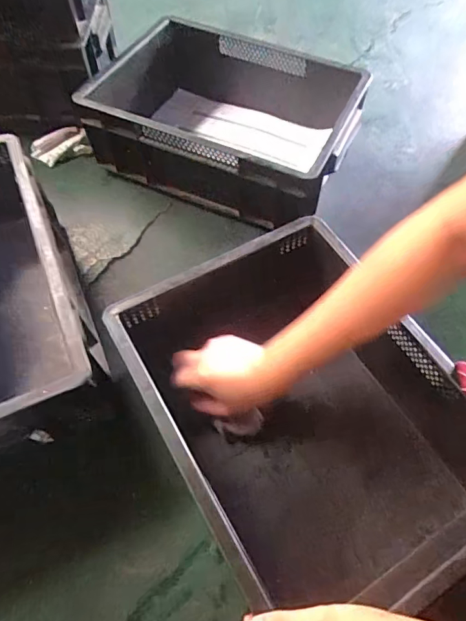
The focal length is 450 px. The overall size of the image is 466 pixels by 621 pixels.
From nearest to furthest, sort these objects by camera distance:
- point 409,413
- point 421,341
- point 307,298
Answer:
point 421,341 < point 409,413 < point 307,298

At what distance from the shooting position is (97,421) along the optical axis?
47.0 centimetres

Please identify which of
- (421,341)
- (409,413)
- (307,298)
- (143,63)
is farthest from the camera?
(143,63)

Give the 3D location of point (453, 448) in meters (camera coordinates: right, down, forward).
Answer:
(0.230, 0.144, 0.446)

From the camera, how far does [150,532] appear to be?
42.7 cm

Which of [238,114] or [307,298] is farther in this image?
[238,114]

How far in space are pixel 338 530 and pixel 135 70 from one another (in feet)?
2.203

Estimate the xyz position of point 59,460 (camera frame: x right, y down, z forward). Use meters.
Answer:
(-0.170, 0.149, 0.455)

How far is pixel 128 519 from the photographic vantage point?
1.425 feet

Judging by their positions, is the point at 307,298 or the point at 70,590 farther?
the point at 307,298

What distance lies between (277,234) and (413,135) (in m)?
0.448

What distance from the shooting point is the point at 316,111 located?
720mm

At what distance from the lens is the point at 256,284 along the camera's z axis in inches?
19.64

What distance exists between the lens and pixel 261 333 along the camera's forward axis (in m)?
0.533

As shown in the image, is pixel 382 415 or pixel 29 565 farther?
pixel 382 415

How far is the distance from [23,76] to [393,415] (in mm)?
666

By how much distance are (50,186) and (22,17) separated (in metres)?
0.202

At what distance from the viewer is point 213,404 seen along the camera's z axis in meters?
0.444

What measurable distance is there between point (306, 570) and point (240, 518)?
0.074 metres

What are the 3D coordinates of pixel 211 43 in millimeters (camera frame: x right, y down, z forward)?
(-30, -394, 671)

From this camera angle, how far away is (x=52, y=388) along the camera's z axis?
0.370m

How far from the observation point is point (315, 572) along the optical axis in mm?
393

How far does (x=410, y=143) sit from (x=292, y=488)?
0.600 meters
